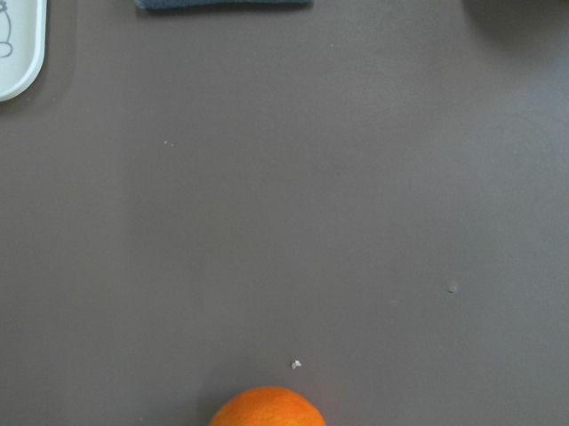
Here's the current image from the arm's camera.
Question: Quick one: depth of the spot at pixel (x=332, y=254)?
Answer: I'd estimate 10.0 inches.

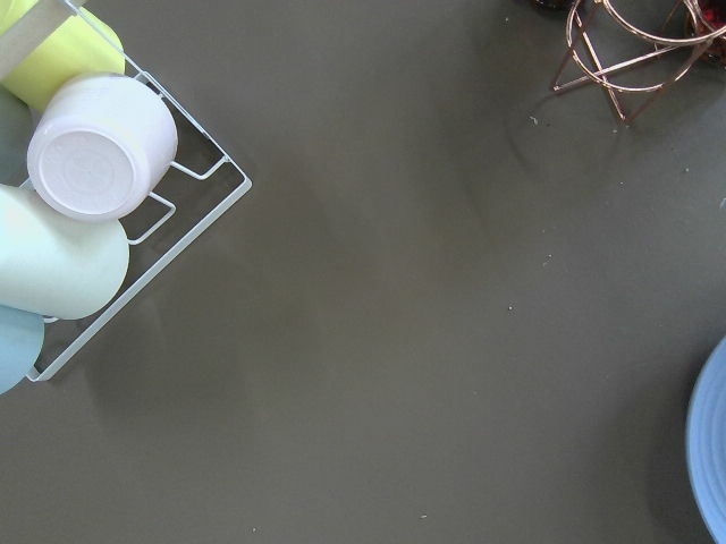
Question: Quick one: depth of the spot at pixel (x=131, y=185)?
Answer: I'd estimate 10.7 inches.

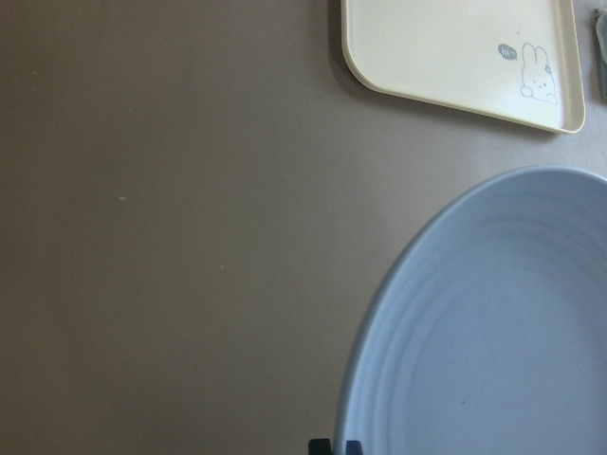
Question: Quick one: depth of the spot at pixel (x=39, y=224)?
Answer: I'd estimate 9.4 inches.

